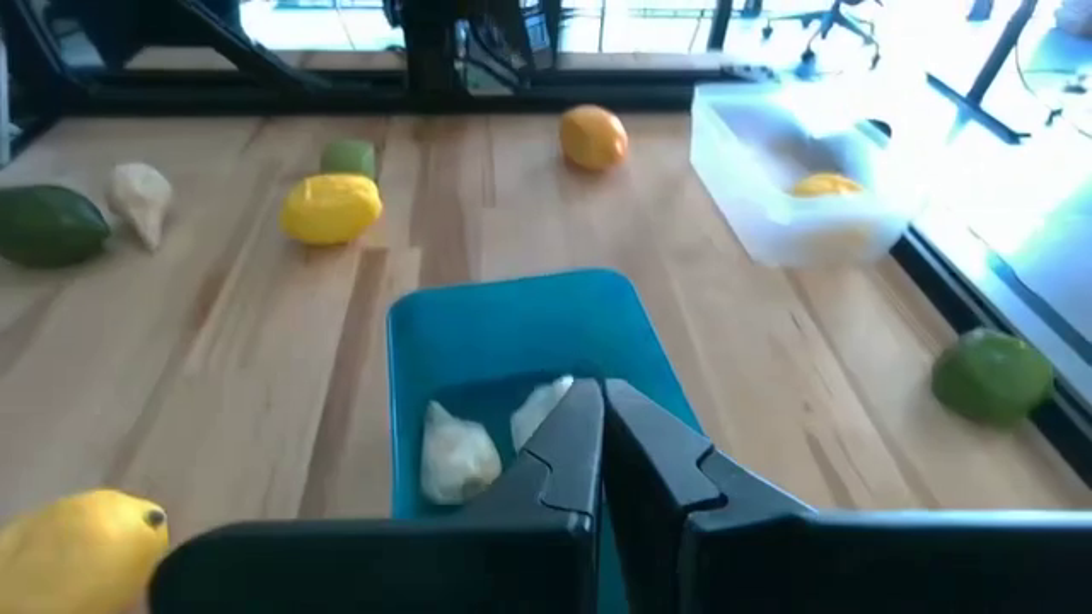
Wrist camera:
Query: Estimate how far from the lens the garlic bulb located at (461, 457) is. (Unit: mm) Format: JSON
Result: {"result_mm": 246}
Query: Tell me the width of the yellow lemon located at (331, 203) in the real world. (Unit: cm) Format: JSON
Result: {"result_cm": 6.6}
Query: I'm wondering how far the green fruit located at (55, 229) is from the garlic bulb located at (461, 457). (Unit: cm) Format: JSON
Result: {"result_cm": 33.0}
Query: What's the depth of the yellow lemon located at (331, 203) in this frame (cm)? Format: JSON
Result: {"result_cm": 38.2}
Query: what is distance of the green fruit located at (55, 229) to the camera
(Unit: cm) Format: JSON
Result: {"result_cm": 35.9}
